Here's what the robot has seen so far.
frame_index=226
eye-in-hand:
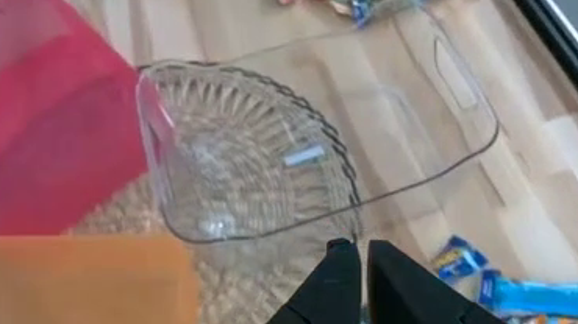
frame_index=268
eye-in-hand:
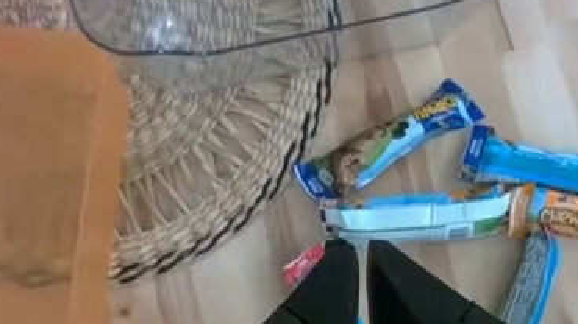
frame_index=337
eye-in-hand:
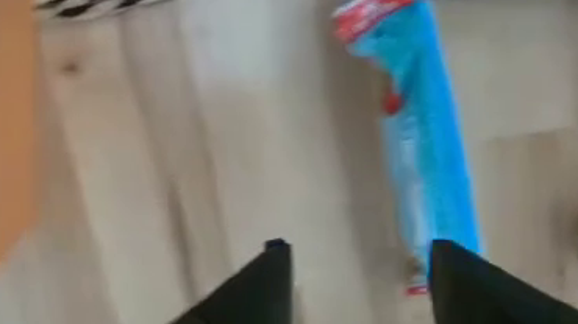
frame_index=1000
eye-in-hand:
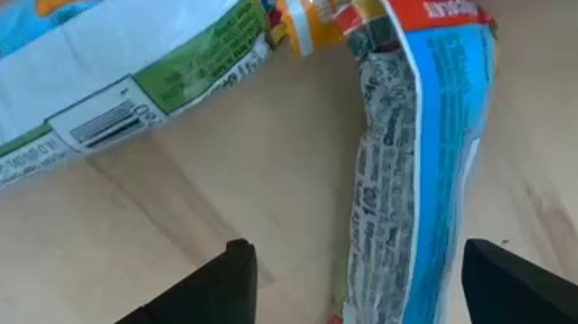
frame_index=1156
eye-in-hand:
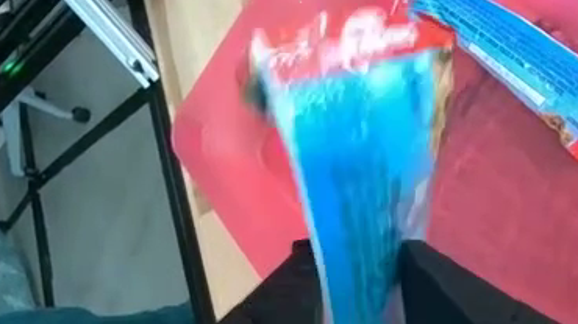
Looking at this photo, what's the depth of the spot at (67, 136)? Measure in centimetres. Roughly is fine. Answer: 208 cm
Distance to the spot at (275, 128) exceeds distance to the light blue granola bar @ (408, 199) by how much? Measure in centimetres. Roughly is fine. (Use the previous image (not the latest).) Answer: 2 cm
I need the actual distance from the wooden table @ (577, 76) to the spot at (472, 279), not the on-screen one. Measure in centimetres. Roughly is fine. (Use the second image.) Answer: 17 cm
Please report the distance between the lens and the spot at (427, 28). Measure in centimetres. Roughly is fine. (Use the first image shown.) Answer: 56 cm
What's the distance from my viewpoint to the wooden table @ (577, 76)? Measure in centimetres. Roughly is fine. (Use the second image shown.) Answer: 37 cm
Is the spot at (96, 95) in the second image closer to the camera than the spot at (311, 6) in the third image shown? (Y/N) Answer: N
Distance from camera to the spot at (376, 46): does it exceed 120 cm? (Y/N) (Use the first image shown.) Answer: N
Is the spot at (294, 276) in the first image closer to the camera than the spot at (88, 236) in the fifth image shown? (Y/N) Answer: Y
